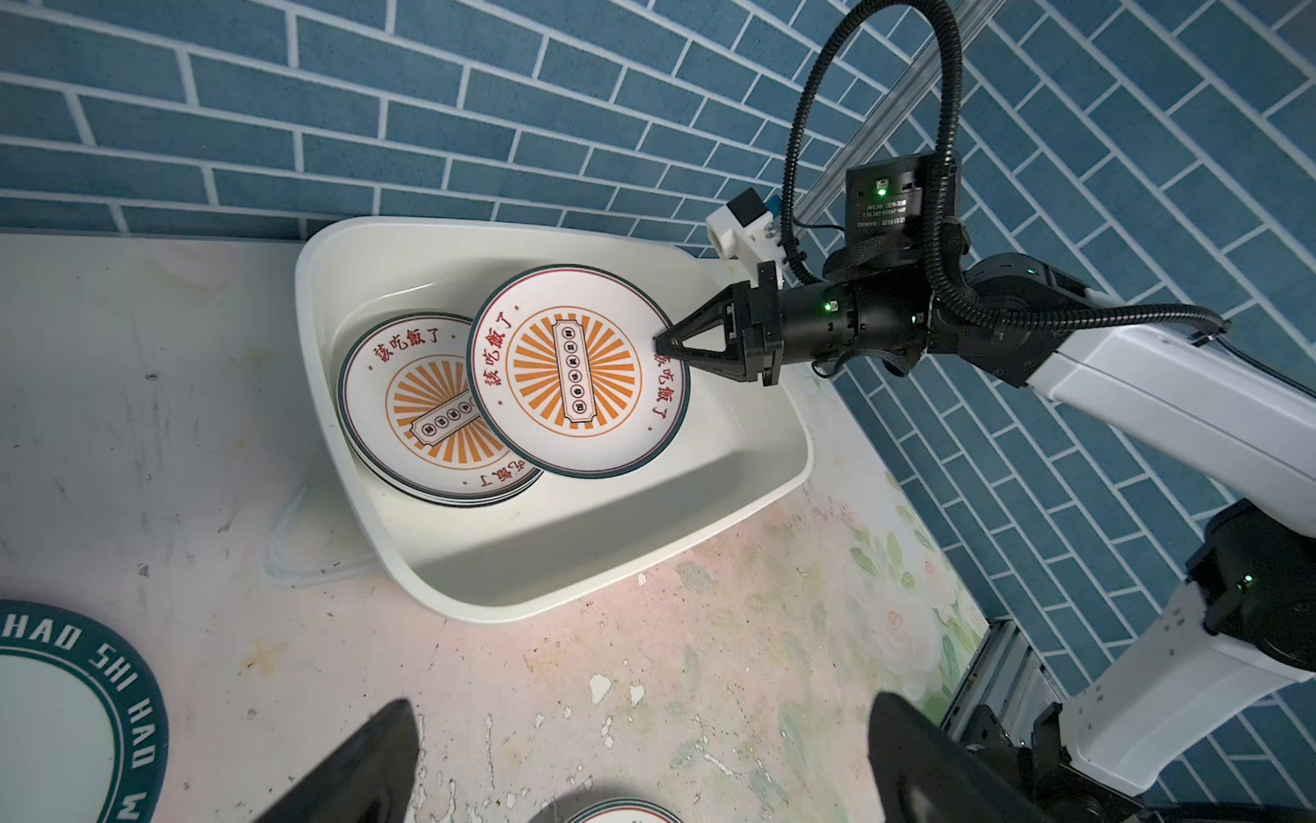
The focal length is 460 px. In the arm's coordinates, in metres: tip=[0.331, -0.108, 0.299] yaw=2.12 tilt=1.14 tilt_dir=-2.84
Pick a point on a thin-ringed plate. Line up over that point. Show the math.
Thin-ringed plate: pixel (582, 398)
Going straight down, the gripper lands at: (425, 775)
Offset right in the image ≈ 0.045 m
Offset up in the image ≈ 0.229 m
Image right, in the arm's axes = (cos(yaw), sin(yaw)) = (cos(2.12), sin(2.12)) = (-0.522, 0.853)
Image up, in the arm's axes = (-sin(yaw), cos(yaw)) = (-0.853, -0.522)
Move = offset right × image right + offset up × image up = 0.045 × (-0.522, 0.853) + 0.229 × (-0.853, -0.522) = (-0.219, -0.081) m
New position = tip + move = (0.331, -0.108) + (-0.219, -0.081) = (0.112, -0.189) m
Distance to move = √((-0.219)² + (-0.081)²) = 0.233 m
Already lined up (within 0.02 m)? 0.233 ≥ 0.02, so no
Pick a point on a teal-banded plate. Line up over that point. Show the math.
Teal-banded plate: pixel (98, 752)
Going straight down, the gripper lands at: (425, 775)
Offset right in the image ≈ -0.163 m
Offset up in the image ≈ 0.008 m
Image right, in the arm's axes = (cos(yaw), sin(yaw)) = (cos(2.12), sin(2.12)) = (-0.522, 0.853)
Image up, in the arm's axes = (-sin(yaw), cos(yaw)) = (-0.853, -0.522)
Move = offset right × image right + offset up × image up = -0.163 × (-0.522, 0.853) + 0.008 × (-0.853, -0.522) = (0.078, -0.143) m
New position = tip + move = (0.331, -0.108) + (0.078, -0.143) = (0.409, -0.251) m
Distance to move = √(0.078² + (-0.143)²) = 0.163 m
Already lined up (within 0.02 m)? 0.163 ≥ 0.02, so no
